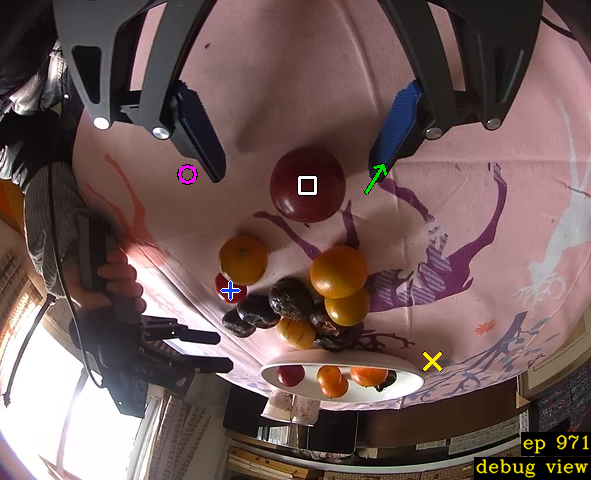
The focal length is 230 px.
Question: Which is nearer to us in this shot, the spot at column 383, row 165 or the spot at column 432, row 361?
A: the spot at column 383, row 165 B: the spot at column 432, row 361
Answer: A: the spot at column 383, row 165

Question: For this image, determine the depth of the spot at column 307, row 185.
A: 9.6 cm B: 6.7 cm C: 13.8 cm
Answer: A: 9.6 cm

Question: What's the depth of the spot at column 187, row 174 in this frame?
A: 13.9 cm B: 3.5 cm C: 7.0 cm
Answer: A: 13.9 cm

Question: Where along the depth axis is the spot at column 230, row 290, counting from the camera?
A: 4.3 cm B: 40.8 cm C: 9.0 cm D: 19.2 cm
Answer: D: 19.2 cm

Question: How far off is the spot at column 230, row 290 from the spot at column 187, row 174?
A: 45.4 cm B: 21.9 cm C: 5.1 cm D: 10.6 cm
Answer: D: 10.6 cm

